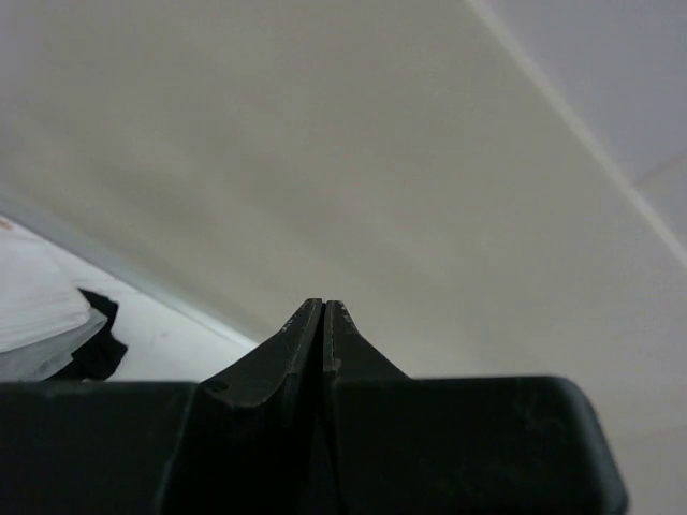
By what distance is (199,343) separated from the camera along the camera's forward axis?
630mm

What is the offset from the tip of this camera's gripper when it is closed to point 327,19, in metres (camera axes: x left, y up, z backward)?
(0.002, 0.242, -0.235)

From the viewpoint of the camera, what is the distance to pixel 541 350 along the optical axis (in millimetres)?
655

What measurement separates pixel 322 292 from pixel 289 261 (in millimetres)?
71

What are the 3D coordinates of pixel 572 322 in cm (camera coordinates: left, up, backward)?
(-34.7, -8.6, -60.7)

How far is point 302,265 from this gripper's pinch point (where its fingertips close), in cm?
43.5

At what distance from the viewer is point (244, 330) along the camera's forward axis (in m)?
0.69

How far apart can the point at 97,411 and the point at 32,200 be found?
2.171 feet

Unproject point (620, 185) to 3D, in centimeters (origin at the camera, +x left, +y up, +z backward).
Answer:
(-32.6, 9.0, -47.3)

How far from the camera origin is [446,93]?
41.6 cm

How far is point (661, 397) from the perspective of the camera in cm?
70.9

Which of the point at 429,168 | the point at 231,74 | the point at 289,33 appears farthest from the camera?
the point at 429,168

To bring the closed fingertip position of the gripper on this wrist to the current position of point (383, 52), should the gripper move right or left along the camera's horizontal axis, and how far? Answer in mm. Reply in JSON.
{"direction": "right", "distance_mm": 51}

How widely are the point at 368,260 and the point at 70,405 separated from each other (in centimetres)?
53.6

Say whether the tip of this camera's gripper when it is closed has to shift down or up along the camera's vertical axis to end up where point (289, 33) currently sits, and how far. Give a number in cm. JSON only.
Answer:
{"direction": "up", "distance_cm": 23.5}

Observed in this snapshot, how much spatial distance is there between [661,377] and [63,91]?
93.4 cm

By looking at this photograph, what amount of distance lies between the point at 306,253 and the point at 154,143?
0.753ft

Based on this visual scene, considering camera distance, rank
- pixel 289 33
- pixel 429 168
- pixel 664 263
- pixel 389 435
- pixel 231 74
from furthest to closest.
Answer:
pixel 664 263, pixel 429 168, pixel 231 74, pixel 289 33, pixel 389 435

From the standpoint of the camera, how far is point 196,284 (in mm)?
630

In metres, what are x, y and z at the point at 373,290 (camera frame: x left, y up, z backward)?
(-0.054, -0.038, -0.601)

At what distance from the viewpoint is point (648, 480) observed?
0.77m

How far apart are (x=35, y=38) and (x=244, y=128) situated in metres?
0.22

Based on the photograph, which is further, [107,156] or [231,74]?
[107,156]

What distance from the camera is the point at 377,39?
0.39 meters

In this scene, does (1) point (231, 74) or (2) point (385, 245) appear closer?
(1) point (231, 74)

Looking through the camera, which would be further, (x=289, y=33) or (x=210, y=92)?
(x=210, y=92)

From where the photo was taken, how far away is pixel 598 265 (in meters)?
0.54
